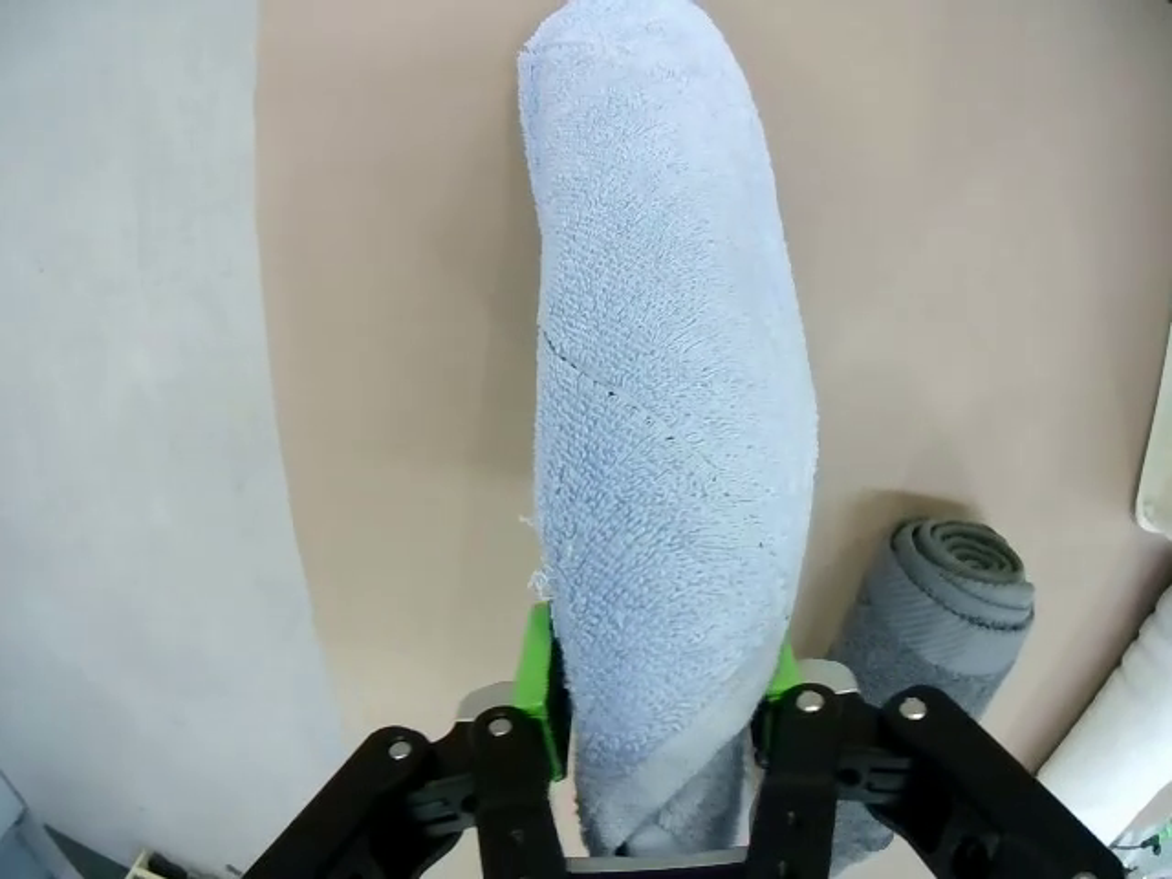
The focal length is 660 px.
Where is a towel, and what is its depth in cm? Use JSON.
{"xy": [678, 431], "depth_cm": 12.2}
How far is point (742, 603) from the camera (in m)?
0.112
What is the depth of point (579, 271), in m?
0.142
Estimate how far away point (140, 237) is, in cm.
111.0
